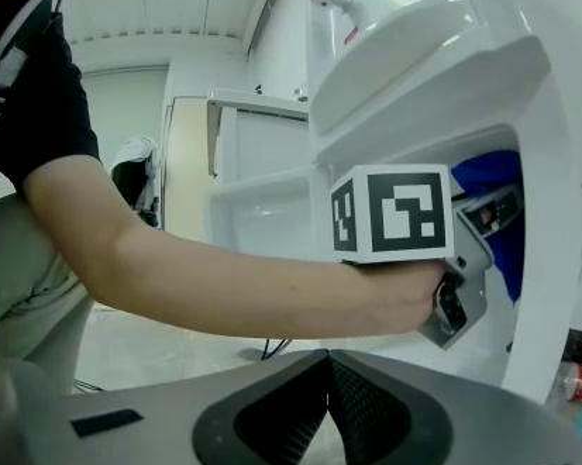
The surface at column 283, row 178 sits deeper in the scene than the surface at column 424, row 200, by 227 millimeters.
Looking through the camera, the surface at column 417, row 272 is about 134 millimeters away.
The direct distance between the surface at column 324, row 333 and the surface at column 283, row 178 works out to 267 millimeters.
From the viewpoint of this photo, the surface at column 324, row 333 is 146 millimeters away.
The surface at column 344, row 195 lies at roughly 155 millimeters from the camera.
